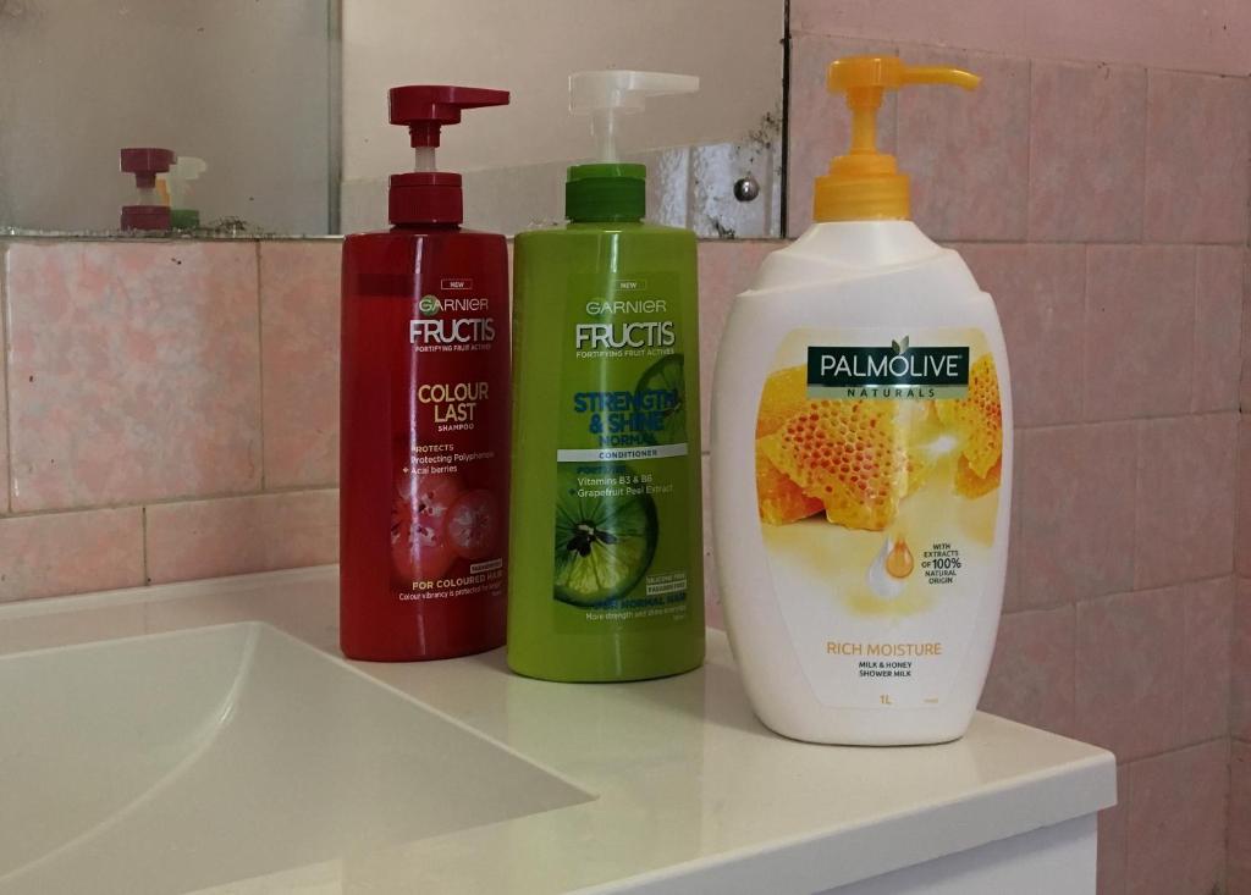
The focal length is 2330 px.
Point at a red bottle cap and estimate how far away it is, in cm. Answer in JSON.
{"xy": [425, 134], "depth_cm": 97.5}
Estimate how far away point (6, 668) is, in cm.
96.4
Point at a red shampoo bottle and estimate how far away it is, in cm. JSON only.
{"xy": [424, 412], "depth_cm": 95.6}
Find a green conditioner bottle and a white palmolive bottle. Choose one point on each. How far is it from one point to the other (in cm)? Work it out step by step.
Green conditioner bottle: pixel (609, 421), depth ≈ 92.3 cm
White palmolive bottle: pixel (863, 463), depth ≈ 84.1 cm
Gap across the image ≈ 9.3 cm
Depth gap = 92.3 - 84.1 = 8.2 cm
Total distance = sqrt(gap across the image^2 + depth gap^2) = sqrt(9.3^2 + 8.2^2) = 12.4 cm
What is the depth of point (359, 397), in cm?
95.8
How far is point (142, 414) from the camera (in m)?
1.076
